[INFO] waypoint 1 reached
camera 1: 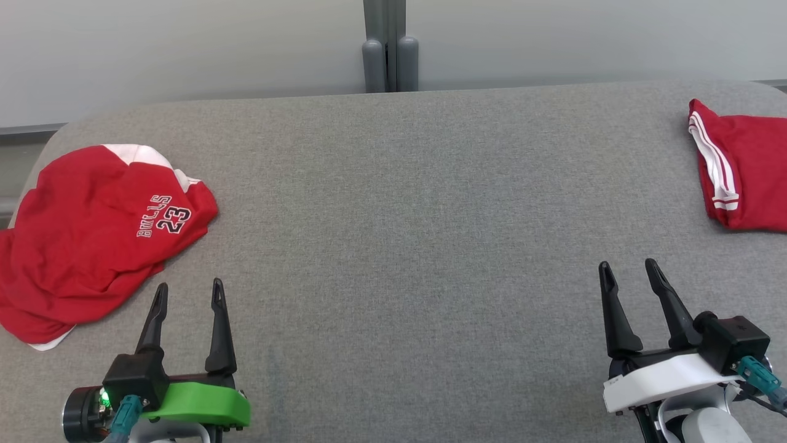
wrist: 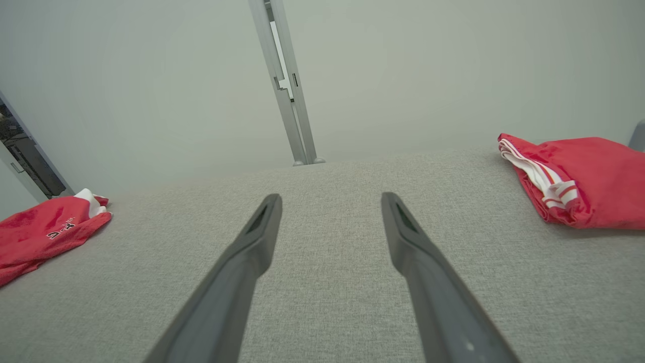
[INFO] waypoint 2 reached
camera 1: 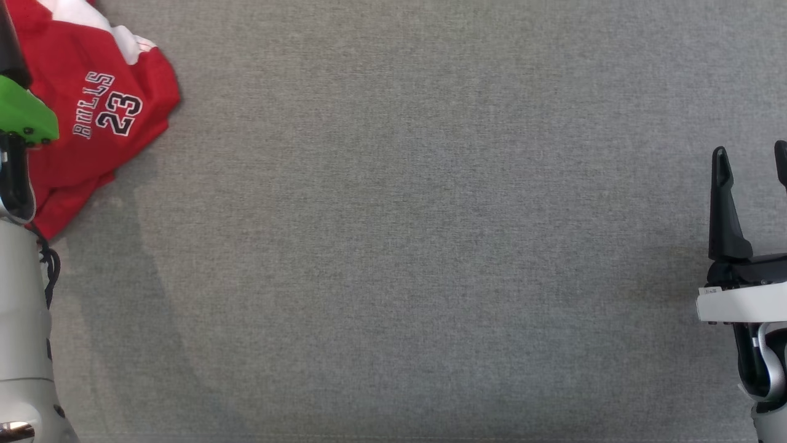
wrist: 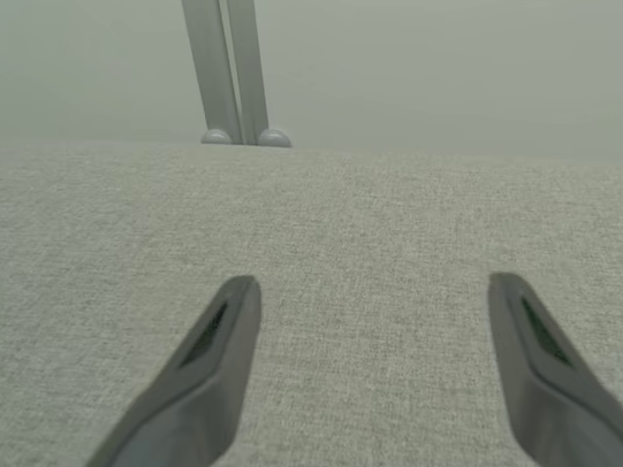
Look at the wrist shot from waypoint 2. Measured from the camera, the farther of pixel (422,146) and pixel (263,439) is pixel (422,146).
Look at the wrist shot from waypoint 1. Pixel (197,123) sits 80 cm from the camera.
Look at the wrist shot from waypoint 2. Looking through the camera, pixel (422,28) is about 59 cm away.
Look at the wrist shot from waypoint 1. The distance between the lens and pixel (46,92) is 80 cm.
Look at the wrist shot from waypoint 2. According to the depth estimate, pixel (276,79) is 66 cm from the camera.
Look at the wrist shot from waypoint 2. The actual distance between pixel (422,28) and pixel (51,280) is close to 47 cm.
